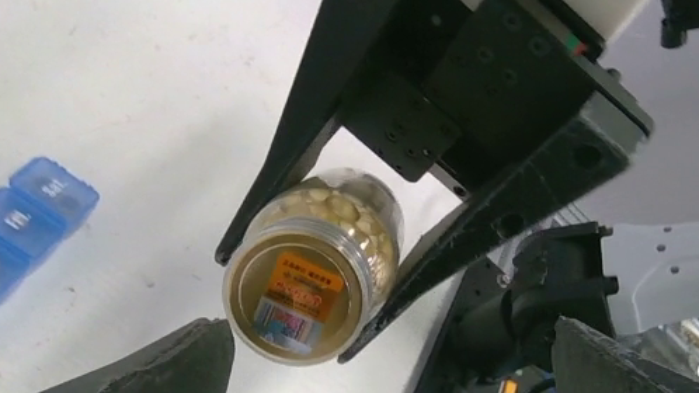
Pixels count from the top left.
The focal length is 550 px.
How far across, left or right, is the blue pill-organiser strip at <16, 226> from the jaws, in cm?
left 19.7 centimetres

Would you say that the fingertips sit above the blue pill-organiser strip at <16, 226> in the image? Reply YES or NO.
NO

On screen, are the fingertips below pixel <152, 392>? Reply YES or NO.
NO

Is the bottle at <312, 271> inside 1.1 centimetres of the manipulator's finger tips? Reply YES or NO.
NO

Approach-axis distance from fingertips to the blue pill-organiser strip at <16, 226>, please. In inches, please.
approximately 4.4 inches

